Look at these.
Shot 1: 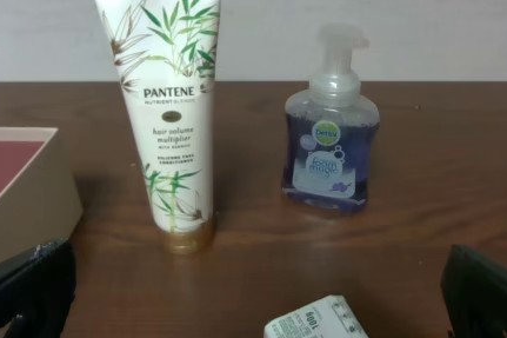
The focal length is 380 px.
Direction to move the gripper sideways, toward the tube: left.
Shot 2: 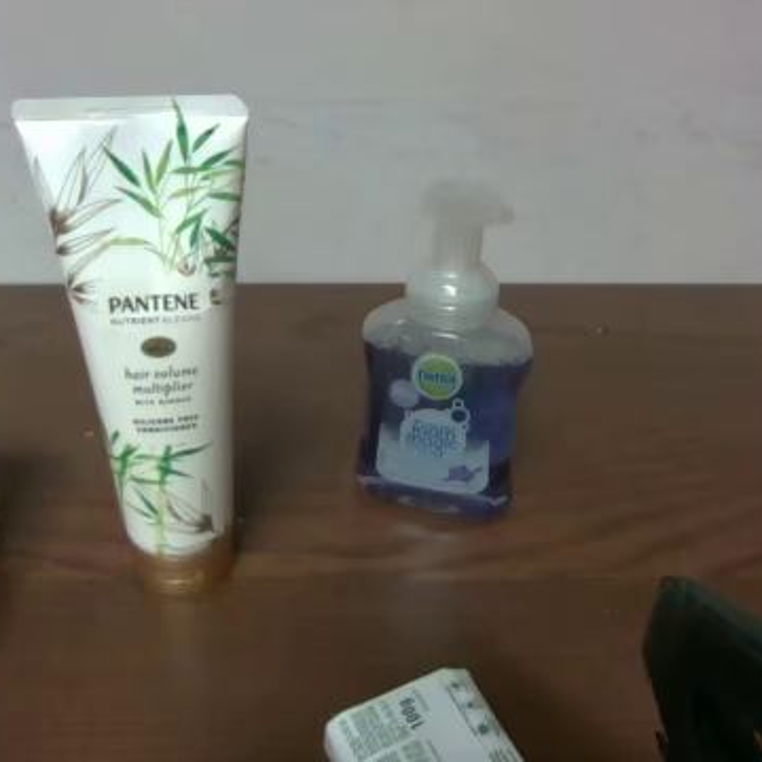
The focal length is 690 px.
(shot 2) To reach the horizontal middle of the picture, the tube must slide right.
